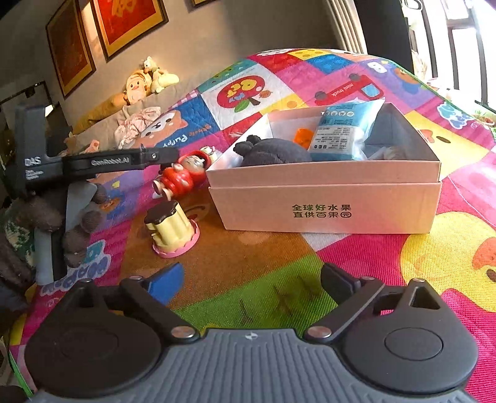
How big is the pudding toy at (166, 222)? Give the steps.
Physical size ≈ 5.7 cm
Edge pixels: (155, 205), (185, 251)
Size in pixels = √((185 - 155)² + (251 - 205)²) = 55 px
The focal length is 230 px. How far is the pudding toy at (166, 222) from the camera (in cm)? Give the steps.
Distance from the camera = focal length · physical size / size in pixels = 230 · 5.7 / 55 = 23.8 cm
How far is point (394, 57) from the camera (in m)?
0.792
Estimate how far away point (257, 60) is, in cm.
60.1
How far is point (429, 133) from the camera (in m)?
0.313
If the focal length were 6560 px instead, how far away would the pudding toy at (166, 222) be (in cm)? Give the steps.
Distance from the camera = focal length · physical size / size in pixels = 6560 · 5.7 / 55 = 679.9 cm
